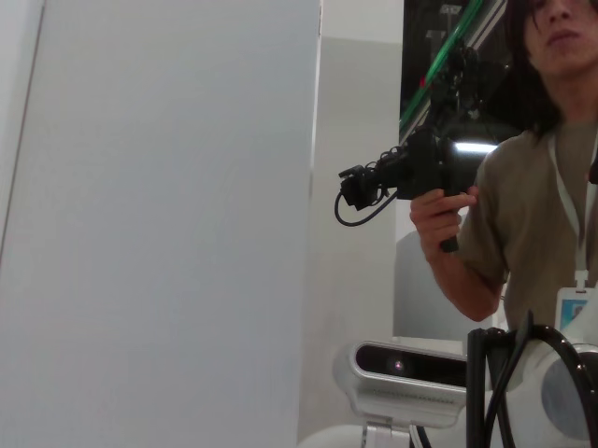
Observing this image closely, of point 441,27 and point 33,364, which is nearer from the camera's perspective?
point 33,364

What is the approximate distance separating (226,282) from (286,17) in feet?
1.19

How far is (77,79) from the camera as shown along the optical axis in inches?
29.06

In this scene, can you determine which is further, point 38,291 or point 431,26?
point 431,26

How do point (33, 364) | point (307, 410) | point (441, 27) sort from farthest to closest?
point (441, 27), point (307, 410), point (33, 364)

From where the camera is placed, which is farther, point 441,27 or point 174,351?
point 441,27

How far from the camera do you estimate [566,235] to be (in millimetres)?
906

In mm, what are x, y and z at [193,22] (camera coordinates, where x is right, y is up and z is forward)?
(-131, 271, 760)

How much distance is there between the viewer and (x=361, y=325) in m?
1.63

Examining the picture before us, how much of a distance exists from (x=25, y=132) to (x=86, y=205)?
0.12 meters

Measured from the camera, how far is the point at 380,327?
162.9cm

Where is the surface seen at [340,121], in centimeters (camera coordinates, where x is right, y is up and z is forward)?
(14.9, 32.8, 177.3)

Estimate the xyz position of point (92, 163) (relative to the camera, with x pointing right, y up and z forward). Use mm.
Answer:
(-253, 80, 722)

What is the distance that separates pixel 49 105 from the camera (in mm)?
731

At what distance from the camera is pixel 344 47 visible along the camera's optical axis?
6.024ft

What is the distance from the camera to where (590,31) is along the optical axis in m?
0.87

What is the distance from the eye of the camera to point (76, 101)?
2.406 ft

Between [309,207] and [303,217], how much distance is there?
15 mm

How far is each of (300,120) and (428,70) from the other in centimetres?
391.0

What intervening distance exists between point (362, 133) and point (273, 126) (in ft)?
3.48

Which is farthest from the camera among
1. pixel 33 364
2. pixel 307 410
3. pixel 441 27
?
pixel 441 27

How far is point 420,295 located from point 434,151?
5.690ft

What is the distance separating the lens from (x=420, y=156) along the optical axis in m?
0.84
